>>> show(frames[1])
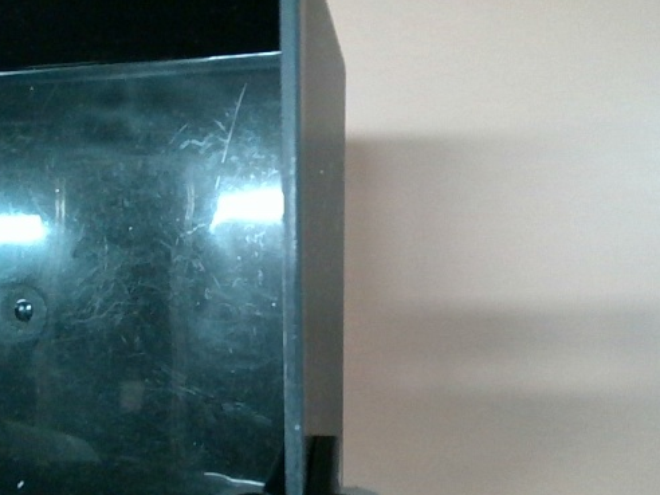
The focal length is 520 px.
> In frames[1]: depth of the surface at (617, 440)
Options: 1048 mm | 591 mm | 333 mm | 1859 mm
333 mm
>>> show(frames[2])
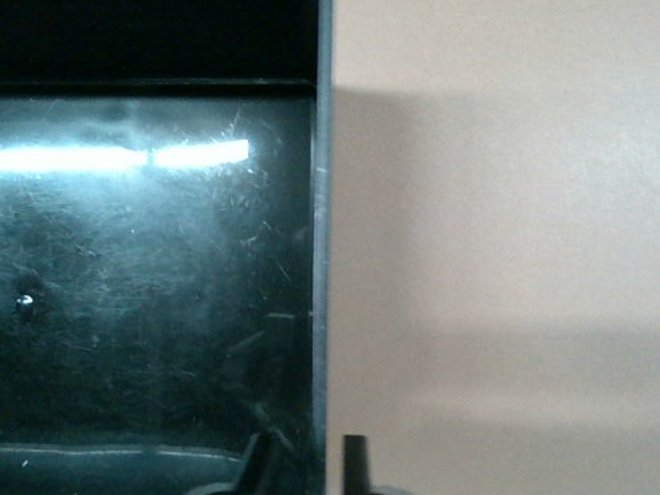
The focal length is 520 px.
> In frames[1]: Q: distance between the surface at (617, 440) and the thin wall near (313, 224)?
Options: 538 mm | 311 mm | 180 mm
311 mm
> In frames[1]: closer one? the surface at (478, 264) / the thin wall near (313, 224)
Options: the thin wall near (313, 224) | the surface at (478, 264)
the thin wall near (313, 224)
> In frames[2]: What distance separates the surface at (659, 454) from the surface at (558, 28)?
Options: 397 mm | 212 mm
212 mm
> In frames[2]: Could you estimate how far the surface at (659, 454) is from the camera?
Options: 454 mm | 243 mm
243 mm
